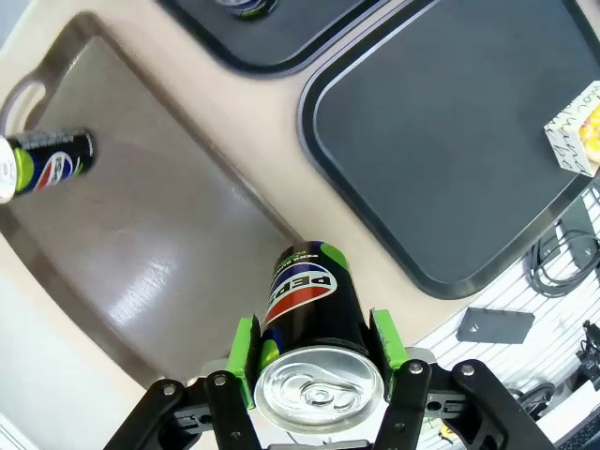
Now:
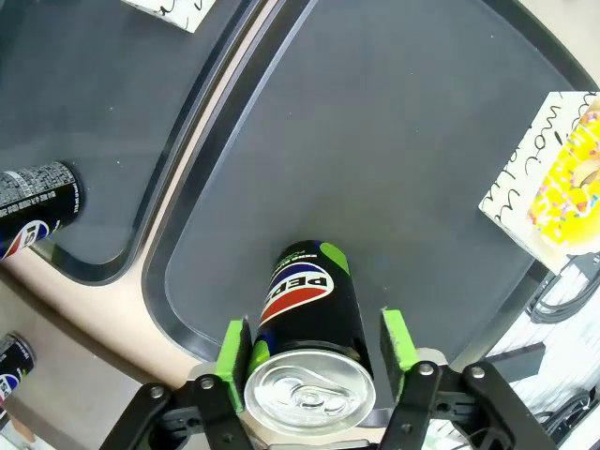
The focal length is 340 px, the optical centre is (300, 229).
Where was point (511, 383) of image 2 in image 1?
[498, 347]
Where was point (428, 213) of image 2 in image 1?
[517, 117]
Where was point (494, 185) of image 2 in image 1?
[555, 118]
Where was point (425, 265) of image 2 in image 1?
[506, 153]
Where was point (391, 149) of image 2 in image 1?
[505, 67]
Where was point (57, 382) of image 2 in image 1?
[107, 197]
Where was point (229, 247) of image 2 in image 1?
[386, 86]
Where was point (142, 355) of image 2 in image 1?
[249, 168]
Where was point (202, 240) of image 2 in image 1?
[368, 73]
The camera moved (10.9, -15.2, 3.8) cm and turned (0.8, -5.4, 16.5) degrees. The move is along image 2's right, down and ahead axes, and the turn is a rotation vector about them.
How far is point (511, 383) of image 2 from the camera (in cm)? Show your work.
Same point in image 1: (498, 347)
Lens distortion: too large to triangulate
Depth by eye ≈ 44.7 cm
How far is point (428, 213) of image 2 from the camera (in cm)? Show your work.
Same point in image 1: (517, 117)
Lens distortion: too large to triangulate
Depth by eye ≈ 21.3 cm
